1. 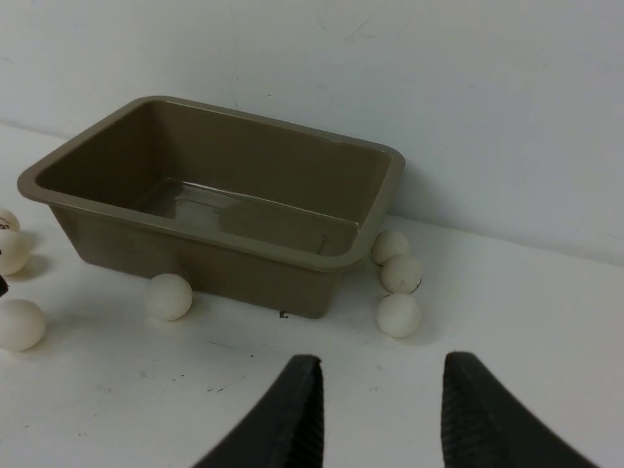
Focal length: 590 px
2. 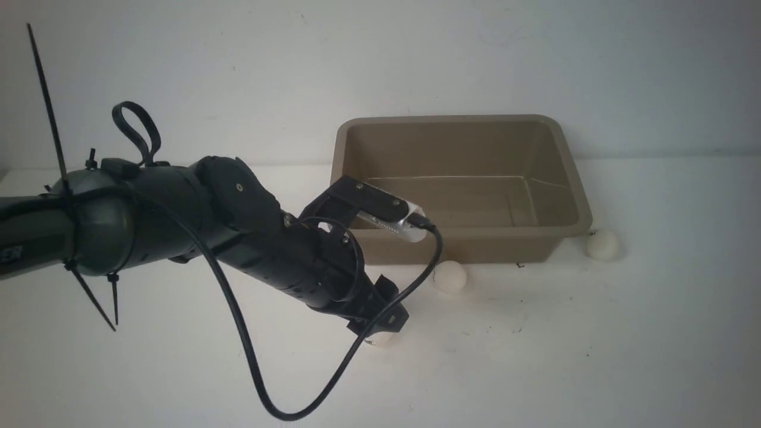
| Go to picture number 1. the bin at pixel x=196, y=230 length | 31.7cm. |
